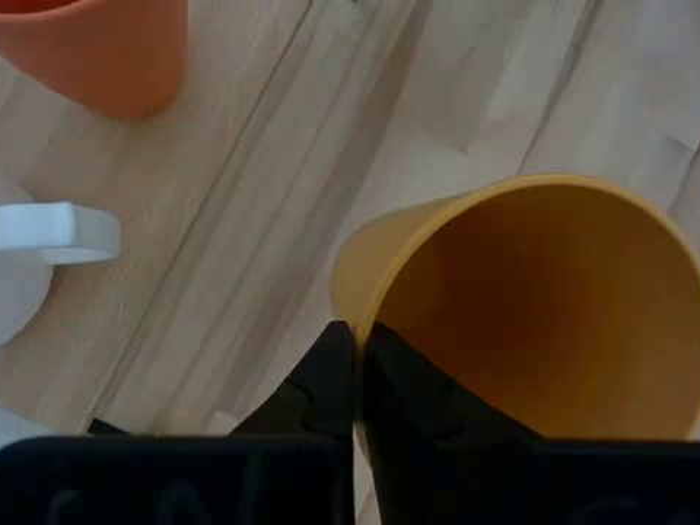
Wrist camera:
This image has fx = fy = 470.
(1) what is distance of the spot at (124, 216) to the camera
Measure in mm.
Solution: 345mm.
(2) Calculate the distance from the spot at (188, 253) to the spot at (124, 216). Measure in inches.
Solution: 2.2in.
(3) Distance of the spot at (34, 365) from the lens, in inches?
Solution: 12.8in.
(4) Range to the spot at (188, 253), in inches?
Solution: 13.8in.
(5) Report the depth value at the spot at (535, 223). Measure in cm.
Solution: 14.5cm.
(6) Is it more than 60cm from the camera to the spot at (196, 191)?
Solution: No.
